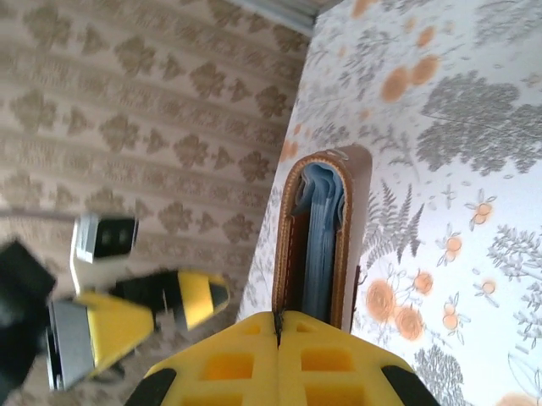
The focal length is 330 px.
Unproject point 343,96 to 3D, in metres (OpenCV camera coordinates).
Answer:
(0.100, -0.153, 0.474)

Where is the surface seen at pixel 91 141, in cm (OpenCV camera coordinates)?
(-33.2, -11.1, 59.8)

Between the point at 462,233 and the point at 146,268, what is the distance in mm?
598

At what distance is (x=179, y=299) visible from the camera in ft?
1.092

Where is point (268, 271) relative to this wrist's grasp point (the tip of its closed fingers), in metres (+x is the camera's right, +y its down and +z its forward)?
(-0.009, 0.088, 0.497)

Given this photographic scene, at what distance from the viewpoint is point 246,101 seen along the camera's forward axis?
0.683 metres

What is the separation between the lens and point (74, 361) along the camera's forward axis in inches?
8.50

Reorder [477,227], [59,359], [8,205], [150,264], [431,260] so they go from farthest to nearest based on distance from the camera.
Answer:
[150,264], [8,205], [431,260], [477,227], [59,359]

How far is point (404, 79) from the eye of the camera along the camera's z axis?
363 millimetres

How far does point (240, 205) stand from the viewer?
28.56 inches

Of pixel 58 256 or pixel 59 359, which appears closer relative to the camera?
pixel 59 359

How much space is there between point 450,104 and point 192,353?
1.040ft

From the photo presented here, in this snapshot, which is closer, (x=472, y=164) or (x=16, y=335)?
(x=472, y=164)

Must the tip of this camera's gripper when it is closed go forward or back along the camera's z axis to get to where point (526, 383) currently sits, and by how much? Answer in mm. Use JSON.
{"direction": "forward", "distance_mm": 114}

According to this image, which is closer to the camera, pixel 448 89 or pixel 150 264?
pixel 448 89

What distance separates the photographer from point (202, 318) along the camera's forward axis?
322 mm

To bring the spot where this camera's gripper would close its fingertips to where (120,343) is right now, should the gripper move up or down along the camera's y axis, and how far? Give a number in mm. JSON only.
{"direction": "down", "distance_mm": 57}

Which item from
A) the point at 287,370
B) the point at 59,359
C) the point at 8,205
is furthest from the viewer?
the point at 8,205

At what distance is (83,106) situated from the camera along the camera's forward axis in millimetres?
582

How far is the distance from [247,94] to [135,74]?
8.49 inches

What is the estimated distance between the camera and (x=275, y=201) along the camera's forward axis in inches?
24.50

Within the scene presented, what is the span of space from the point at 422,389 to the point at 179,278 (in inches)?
12.10

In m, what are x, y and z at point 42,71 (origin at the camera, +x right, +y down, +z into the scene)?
(-0.389, -0.221, 0.550)

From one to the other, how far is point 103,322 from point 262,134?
0.550 meters

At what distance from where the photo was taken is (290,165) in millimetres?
591

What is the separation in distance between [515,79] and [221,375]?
0.296 meters

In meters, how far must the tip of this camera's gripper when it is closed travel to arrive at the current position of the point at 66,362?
0.201
